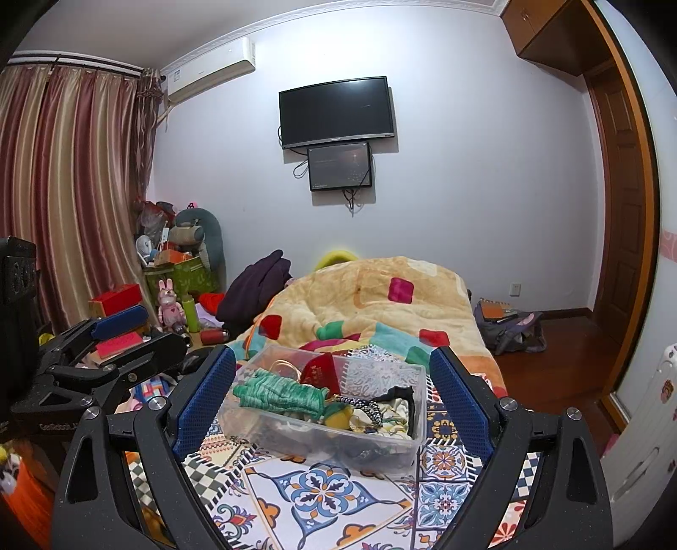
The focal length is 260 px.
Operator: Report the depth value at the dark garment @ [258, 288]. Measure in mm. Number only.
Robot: 1027
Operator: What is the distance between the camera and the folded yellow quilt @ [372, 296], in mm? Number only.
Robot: 872
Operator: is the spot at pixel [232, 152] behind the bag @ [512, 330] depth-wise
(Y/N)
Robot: Y
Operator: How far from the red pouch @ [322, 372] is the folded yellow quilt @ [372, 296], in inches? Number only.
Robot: 20.7
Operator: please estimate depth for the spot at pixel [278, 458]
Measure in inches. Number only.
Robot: 10.6
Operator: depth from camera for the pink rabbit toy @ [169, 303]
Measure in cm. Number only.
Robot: 109.9
